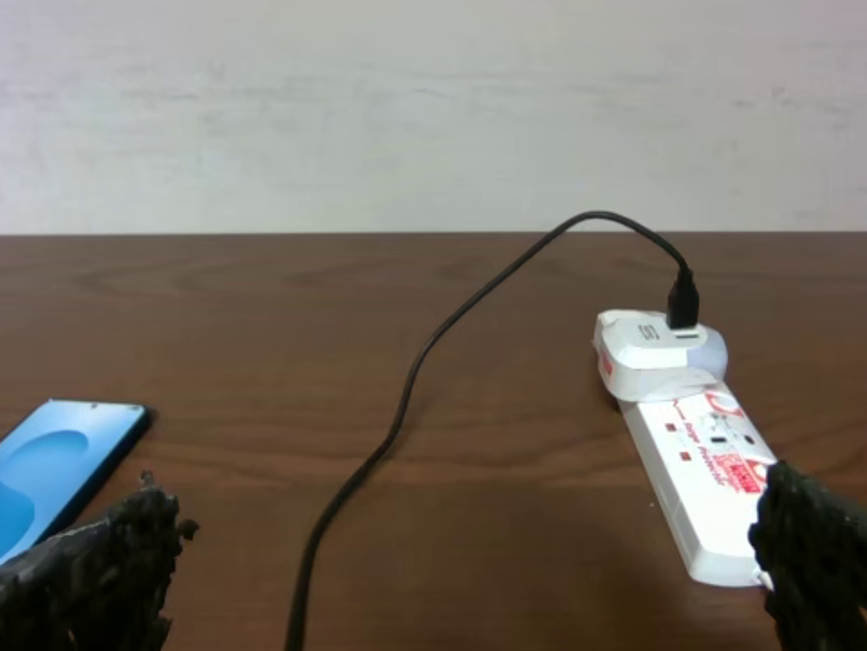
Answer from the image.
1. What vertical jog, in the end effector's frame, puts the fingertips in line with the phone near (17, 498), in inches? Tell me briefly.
You'd move 5.4 in down.
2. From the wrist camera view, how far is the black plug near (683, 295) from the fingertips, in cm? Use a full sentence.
From the end effector fingertips to the black plug near (683, 295) it is 27.6 cm.
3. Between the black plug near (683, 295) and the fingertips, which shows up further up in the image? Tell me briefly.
The black plug near (683, 295) is further up in the image.
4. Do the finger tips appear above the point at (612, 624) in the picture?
Yes.
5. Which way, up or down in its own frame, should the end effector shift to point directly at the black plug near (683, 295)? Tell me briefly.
Move the gripper down.
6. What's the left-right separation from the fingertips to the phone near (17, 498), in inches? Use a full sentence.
The horizontal offset in the image from the tool tip to the phone near (17, 498) is 8.8 in left.
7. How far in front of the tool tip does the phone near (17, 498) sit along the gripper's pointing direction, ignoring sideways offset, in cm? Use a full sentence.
Ignoring sideways offset, the phone near (17, 498) is ahead of the fingertips along the approach axis by 16.2 cm.
